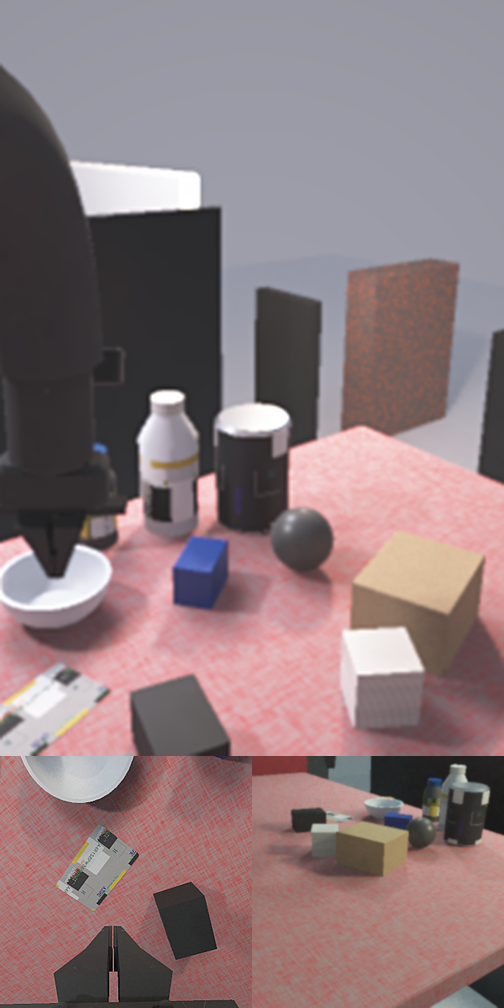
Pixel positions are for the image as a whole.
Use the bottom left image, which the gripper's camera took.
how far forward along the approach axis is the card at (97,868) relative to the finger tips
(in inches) About 4.5 in
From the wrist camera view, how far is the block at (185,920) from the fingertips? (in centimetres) About 10.7 cm
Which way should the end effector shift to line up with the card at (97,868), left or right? Left
